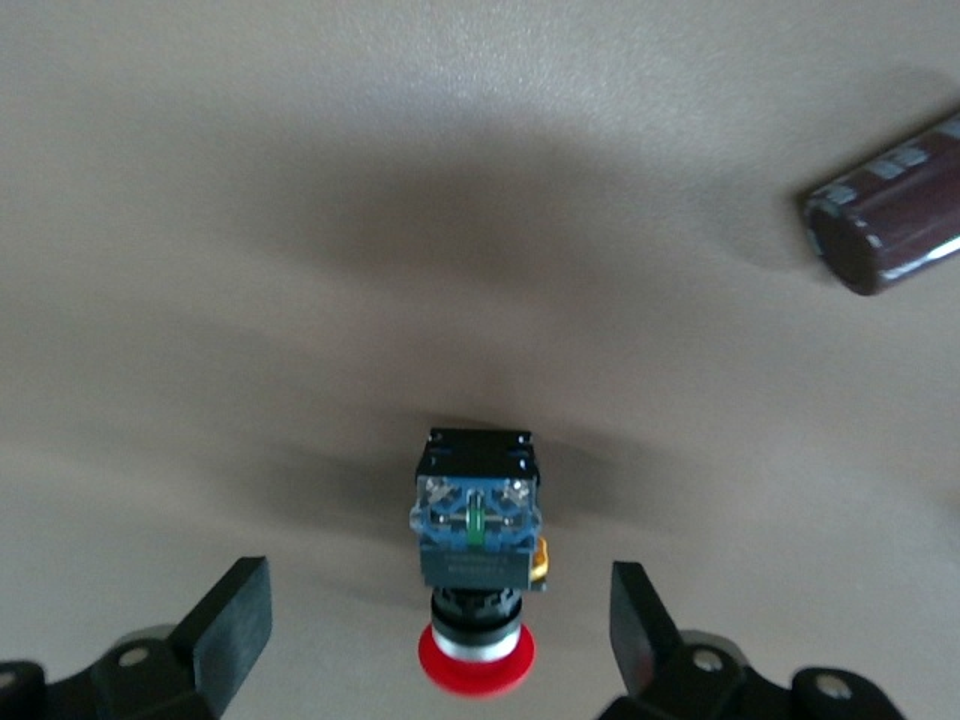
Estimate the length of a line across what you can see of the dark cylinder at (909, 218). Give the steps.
Actual span ≈ 2.9 cm
Edges: (873, 156), (935, 264)
Span in pixels = √((935 − 873)² + (264 − 156)²) = 125 px
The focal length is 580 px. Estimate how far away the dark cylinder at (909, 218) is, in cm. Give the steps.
Depth = focal length × actual span ÷ span in pixels = 580 × 2.9 ÷ 125 = 13.5 cm
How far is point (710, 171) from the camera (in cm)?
15.2
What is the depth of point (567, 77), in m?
0.145
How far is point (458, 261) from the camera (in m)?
0.164
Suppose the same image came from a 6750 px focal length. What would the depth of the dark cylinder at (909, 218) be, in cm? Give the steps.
Depth = focal length × actual span ÷ span in pixels = 6750 × 2.9 ÷ 125 = 156.6 cm
